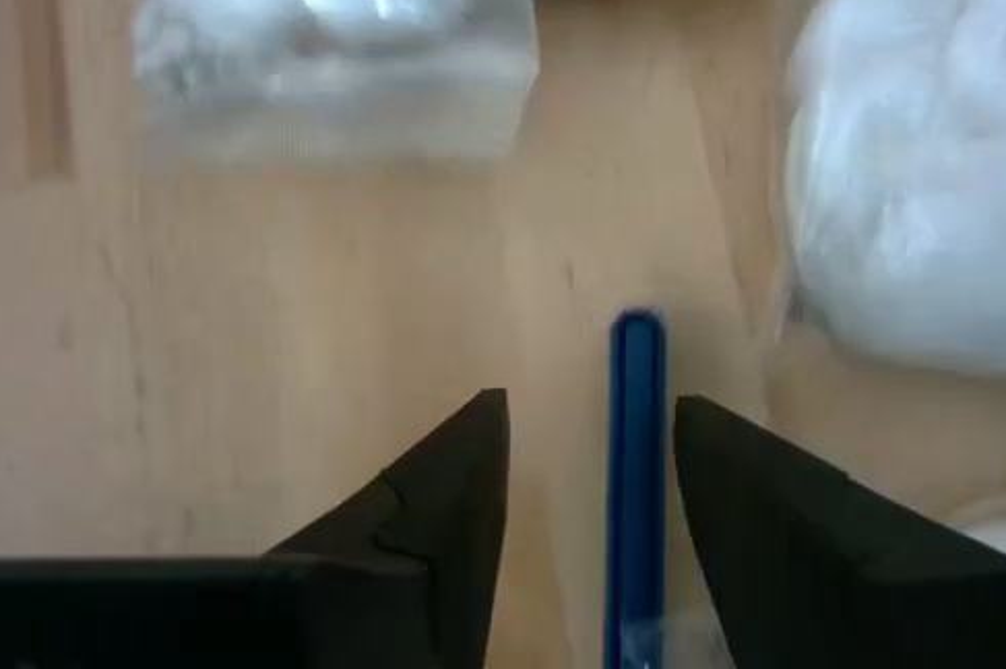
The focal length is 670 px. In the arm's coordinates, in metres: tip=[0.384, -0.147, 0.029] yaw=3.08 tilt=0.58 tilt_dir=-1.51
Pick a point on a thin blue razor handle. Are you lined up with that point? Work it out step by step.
Thin blue razor handle: pixel (635, 440)
Going straight down, the gripper lands at: (593, 424)
Offset right in the image ~ 0.008 m
Offset up in the image ~ -0.003 m
Image right, in the arm's axes = (cos(yaw), sin(yaw)) = (cos(3.08), sin(3.08)) = (-0.998, 0.062)
Image up, in the arm's axes = (-sin(yaw), cos(yaw)) = (-0.062, -0.998)
Move = offset right * image right + offset up * image up = 0.008 * (-0.998, 0.062) + (-0.003) * (-0.062, -0.998) = (-0.008, 0.003) m
Target = tip + move = (0.384, -0.147) + (-0.008, 0.003) = (0.376, -0.144) m
Distance to move = sqrt((-0.008)**2 + 0.003**2) = 0.009 m
Lined up (within 0.02 m)? 0.009 < 0.02, so yes
